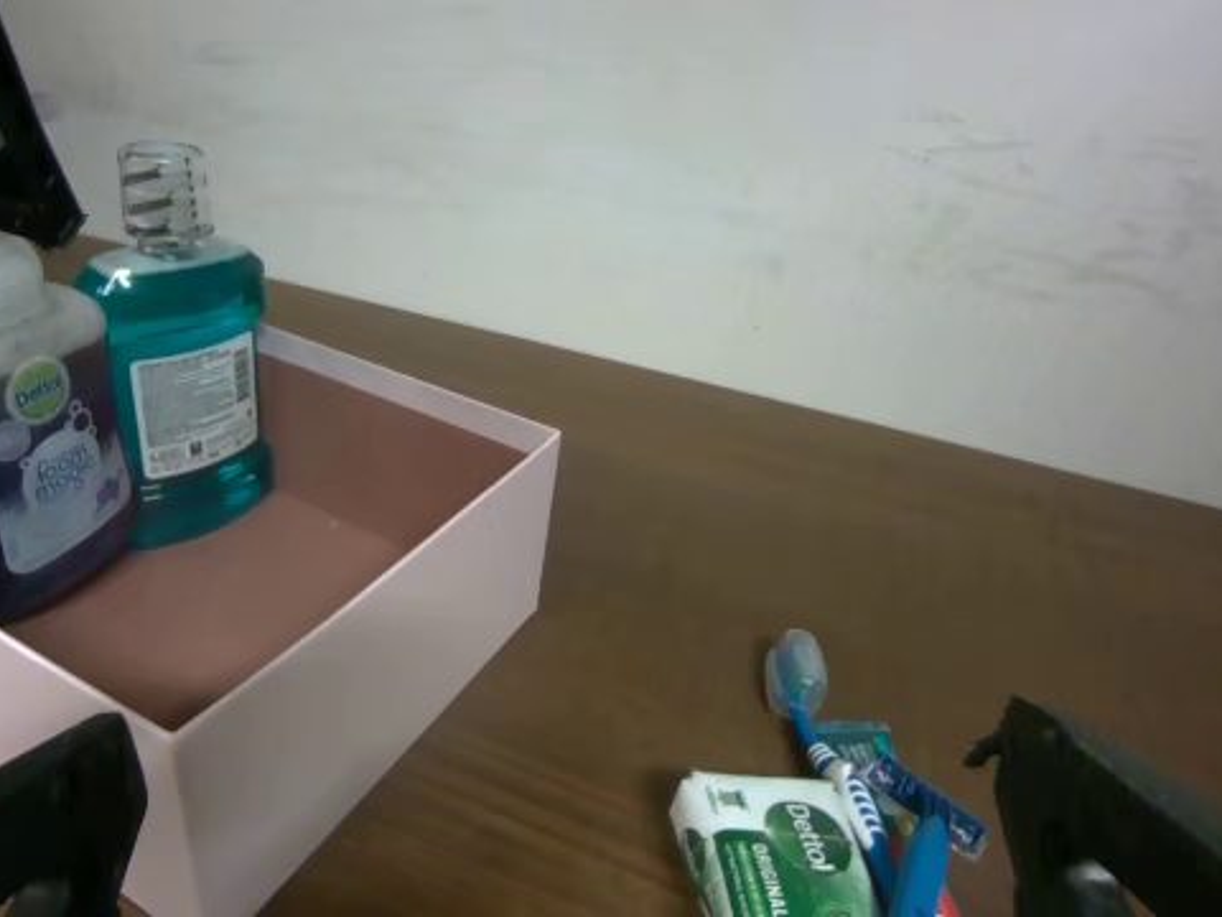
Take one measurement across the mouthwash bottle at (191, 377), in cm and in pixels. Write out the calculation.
Actual size ~ 17.1 cm
Endpoints: (141, 144), (223, 522)
Size in the image = sqrt((223 - 141)**2 + (522 - 144)**2) = 387 px
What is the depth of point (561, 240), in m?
0.614
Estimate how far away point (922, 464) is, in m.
0.547
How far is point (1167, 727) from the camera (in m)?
0.356
